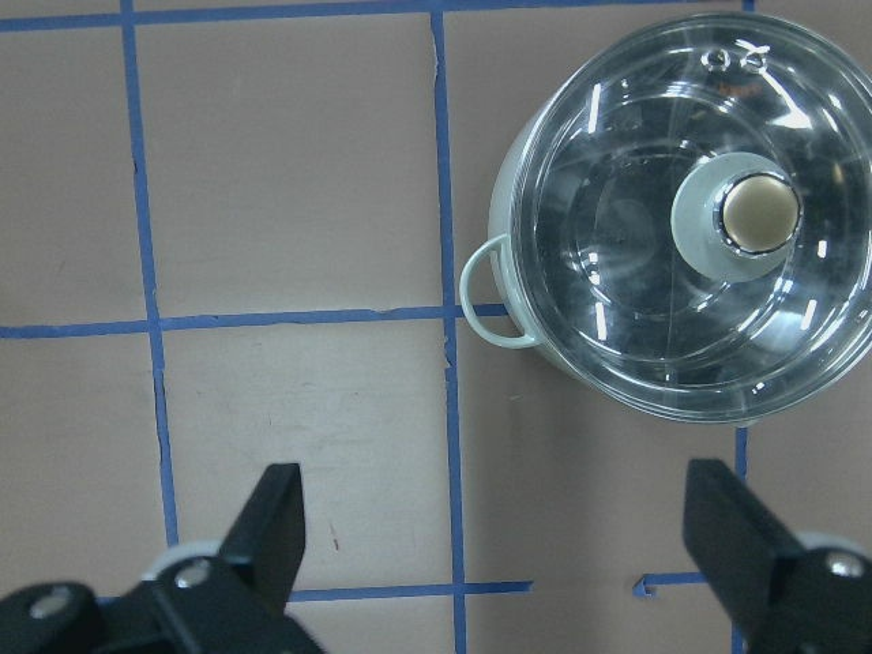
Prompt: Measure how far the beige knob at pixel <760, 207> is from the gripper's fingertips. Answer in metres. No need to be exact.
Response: The fingertips are 0.24 metres from the beige knob at pixel <760, 207>.

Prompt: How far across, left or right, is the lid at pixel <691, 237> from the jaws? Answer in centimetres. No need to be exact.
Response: Maybe 11 centimetres to the right.

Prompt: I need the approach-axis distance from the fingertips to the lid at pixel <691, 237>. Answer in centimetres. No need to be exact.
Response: 20 centimetres.

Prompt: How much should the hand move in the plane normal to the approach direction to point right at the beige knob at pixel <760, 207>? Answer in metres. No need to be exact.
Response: To line the gripper up with the beige knob at pixel <760, 207> in its own frame, it should move 0.14 metres to the right and 0.06 metres up.

